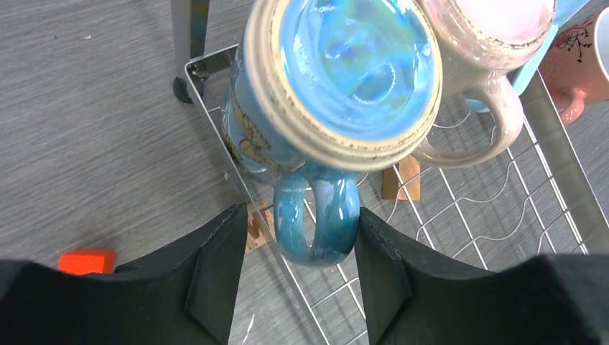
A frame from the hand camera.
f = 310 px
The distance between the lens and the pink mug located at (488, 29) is 135 mm.
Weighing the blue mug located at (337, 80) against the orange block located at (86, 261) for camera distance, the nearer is the blue mug.
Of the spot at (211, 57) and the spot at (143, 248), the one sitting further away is the spot at (143, 248).
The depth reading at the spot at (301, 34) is 105 mm.
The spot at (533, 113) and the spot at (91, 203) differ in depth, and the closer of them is the spot at (91, 203).
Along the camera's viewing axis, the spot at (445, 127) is 333 mm out.
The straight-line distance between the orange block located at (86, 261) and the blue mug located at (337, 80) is 195 mm.
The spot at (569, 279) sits 33 mm from the camera.
